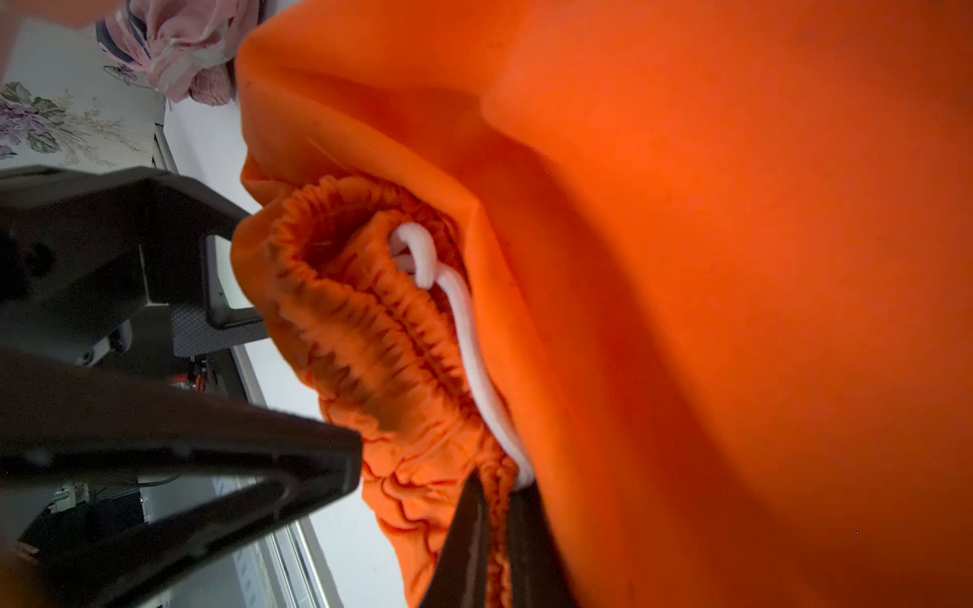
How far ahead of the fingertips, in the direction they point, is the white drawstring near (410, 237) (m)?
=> 0.021
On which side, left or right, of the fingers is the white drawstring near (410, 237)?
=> left
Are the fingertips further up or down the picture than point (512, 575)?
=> up
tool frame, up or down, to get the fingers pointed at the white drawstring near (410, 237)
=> up
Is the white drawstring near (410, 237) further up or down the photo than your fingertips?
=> up
